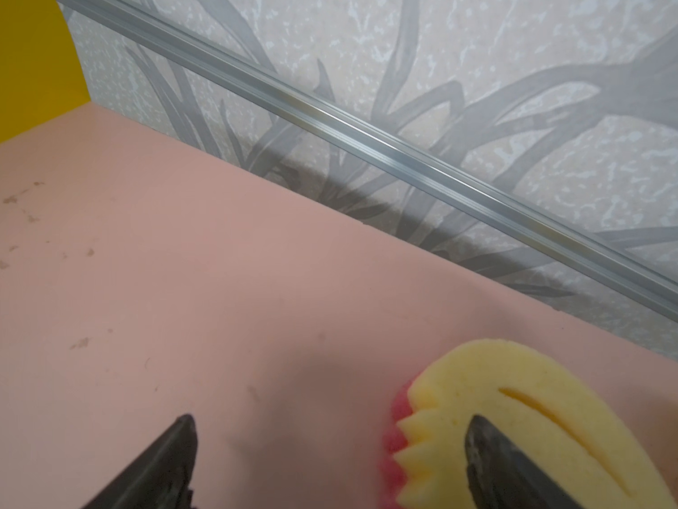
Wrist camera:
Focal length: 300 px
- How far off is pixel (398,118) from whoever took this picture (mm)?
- 354 mm
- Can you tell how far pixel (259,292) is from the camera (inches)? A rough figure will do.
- 6 in
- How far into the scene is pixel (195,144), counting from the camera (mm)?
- 488 mm
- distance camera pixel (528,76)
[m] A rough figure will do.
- 0.29 m
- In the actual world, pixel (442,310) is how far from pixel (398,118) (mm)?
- 244 mm
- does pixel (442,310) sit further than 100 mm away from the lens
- yep
